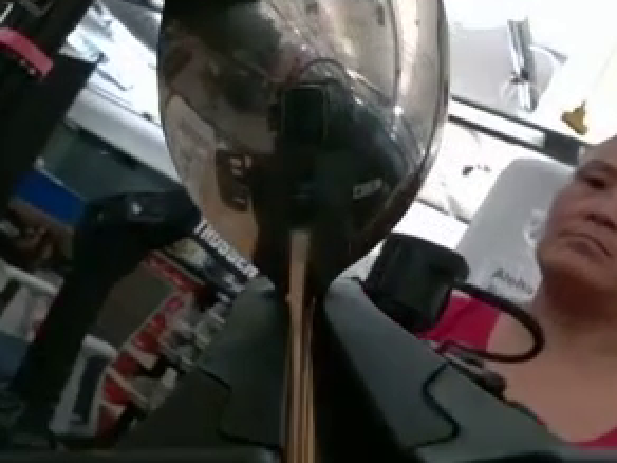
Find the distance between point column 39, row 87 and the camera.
Approximately 51.8 cm.
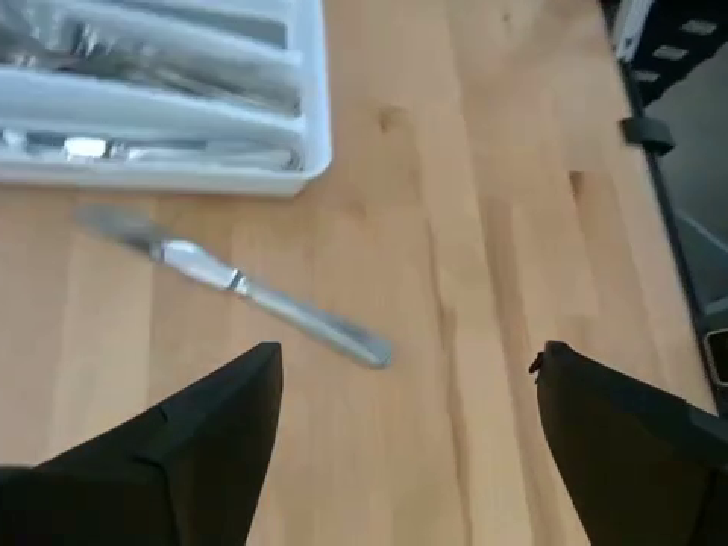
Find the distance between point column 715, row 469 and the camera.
Approximately 5.8 cm.
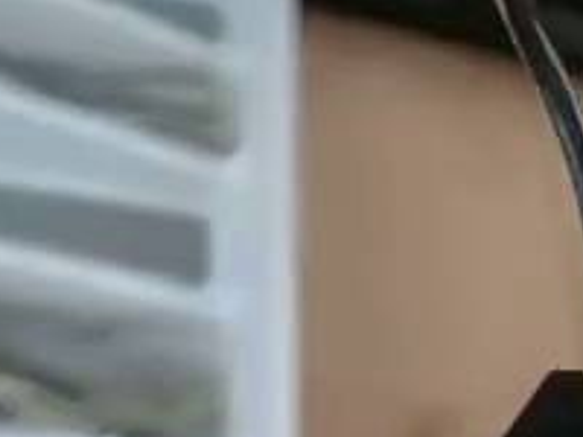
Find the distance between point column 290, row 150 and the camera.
Approximately 32.9 cm.
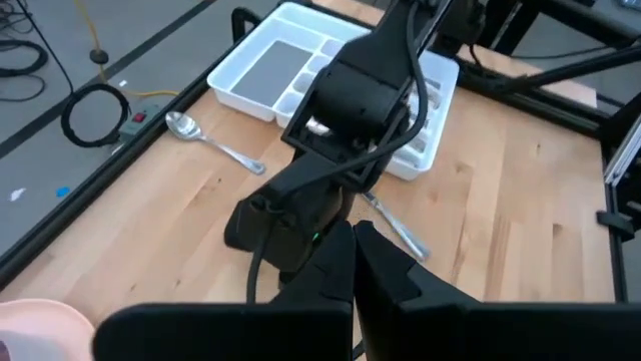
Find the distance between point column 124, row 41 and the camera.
Approximately 188.5 cm.
